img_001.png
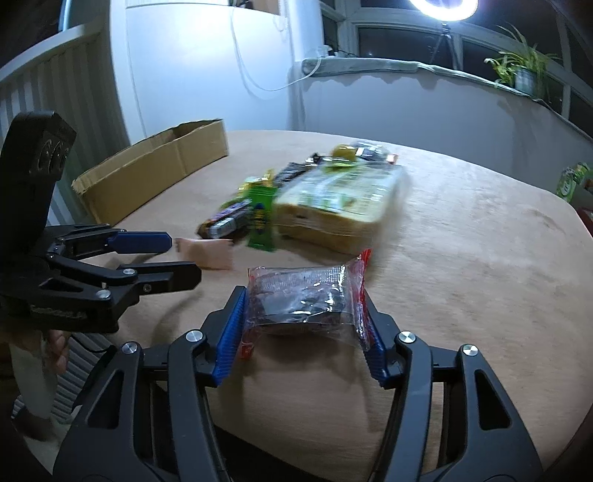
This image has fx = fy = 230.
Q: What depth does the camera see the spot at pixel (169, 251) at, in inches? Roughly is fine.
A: 7 inches.
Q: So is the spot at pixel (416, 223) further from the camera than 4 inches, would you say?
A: Yes.
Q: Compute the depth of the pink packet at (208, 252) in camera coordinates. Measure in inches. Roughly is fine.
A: 6 inches.
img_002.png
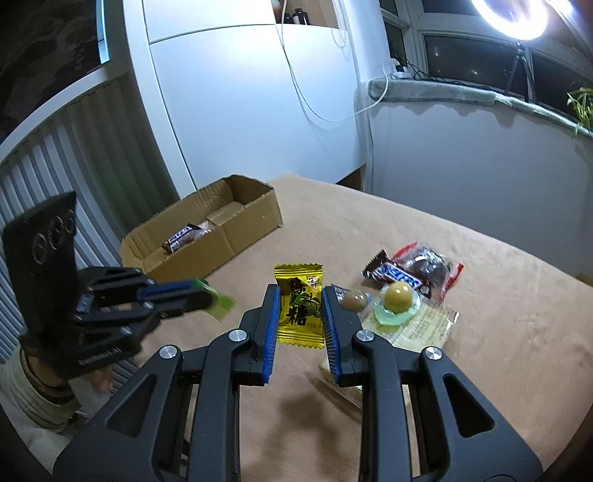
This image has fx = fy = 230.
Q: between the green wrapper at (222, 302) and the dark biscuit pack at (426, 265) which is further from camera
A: The dark biscuit pack.
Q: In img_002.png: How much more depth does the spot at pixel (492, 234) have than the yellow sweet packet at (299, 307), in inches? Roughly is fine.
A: 17 inches.
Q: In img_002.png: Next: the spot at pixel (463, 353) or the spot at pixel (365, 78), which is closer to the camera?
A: The spot at pixel (463, 353).
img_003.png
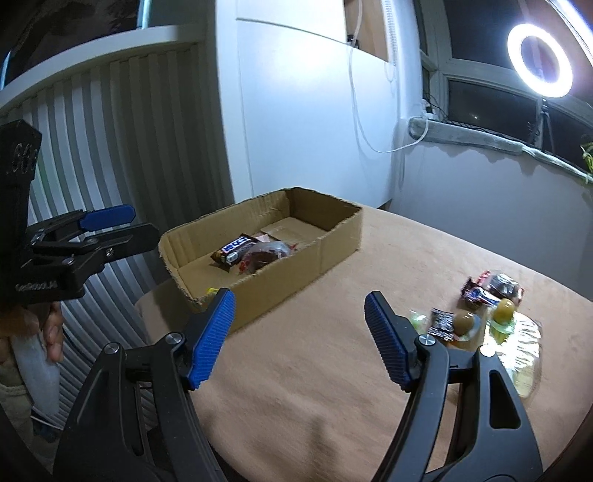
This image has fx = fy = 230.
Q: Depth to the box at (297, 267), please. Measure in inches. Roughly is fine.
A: 10 inches.
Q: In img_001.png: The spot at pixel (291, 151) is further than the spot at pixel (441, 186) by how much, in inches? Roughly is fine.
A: 4 inches.
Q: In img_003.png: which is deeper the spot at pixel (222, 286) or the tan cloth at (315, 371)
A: The spot at pixel (222, 286).
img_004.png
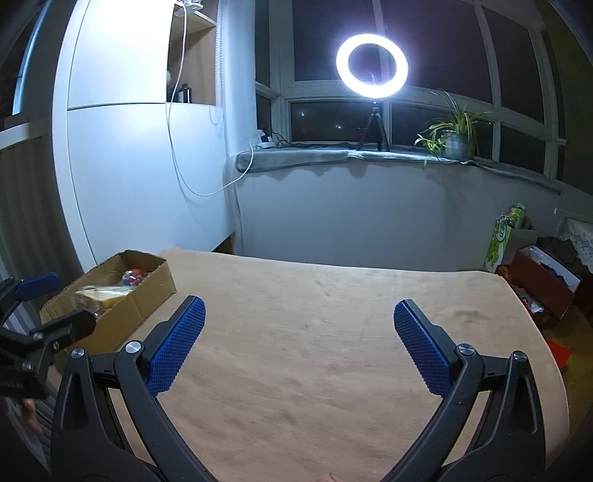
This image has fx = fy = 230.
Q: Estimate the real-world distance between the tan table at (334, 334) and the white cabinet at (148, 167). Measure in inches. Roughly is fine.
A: 22 inches.
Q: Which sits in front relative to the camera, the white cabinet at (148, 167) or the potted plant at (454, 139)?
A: The white cabinet.
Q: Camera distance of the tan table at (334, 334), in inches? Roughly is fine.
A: 11 inches.
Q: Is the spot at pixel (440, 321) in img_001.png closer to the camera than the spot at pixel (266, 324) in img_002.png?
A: No.
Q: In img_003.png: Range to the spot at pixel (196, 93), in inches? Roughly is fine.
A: 13 inches.
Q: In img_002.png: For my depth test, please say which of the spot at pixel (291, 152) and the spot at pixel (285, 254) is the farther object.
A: The spot at pixel (291, 152).
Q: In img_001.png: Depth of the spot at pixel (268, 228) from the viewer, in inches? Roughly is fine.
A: 7 inches.
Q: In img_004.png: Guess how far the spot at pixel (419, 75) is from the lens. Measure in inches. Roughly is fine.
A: 43 inches.
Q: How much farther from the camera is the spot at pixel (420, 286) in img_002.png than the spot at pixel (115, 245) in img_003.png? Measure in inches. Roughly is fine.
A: 4 inches.
